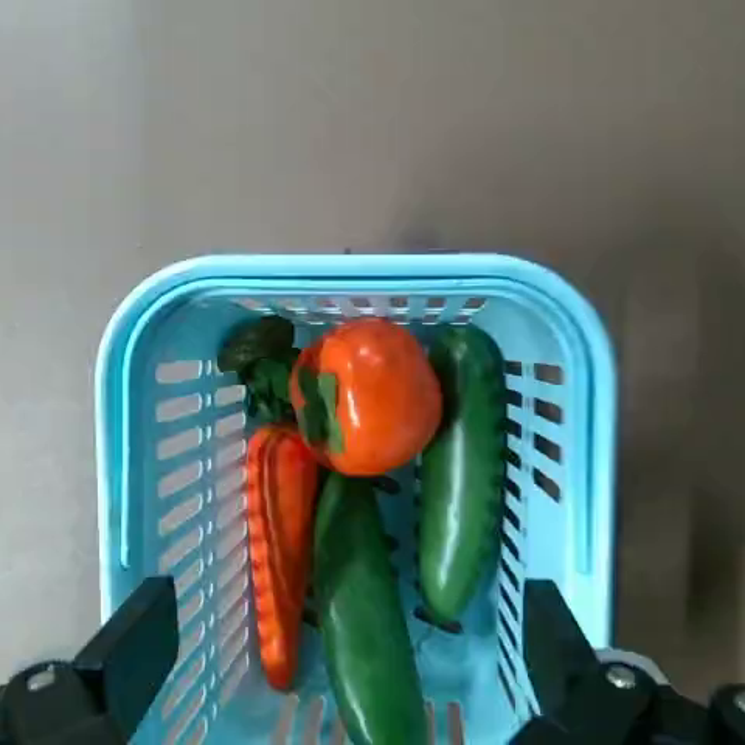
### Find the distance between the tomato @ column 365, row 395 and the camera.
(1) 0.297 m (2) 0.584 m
(1)

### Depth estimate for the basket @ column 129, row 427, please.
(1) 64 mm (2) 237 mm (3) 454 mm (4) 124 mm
(2)

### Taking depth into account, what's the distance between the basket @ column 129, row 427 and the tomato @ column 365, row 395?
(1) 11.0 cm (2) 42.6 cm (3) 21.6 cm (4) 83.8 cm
(1)

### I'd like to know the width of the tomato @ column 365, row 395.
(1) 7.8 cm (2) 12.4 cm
(1)

